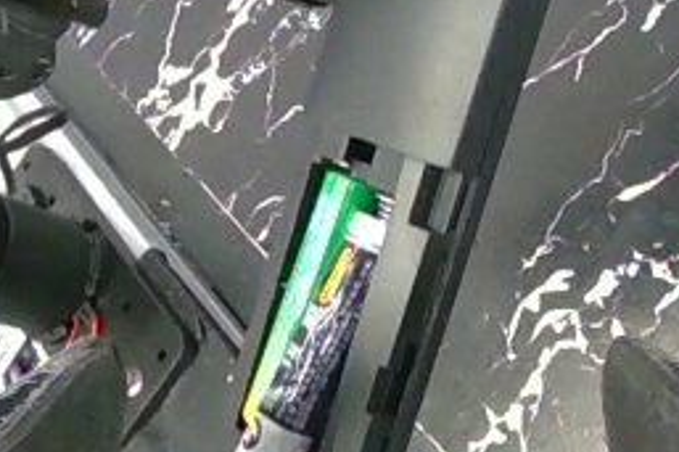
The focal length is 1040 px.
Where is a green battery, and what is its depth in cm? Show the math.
Pixel: (344, 196)
Endpoints: (250, 424), (354, 181)
Size in the image = √((354 − 250)² + (424 − 181)²) = 264 px
Physical size ≈ 4.1 cm
Distance = focal length × physical size / size in the image = 1040 × 4.1 / 264 = 16.2 cm
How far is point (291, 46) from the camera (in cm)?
51.2
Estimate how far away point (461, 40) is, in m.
0.14
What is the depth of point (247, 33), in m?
0.54
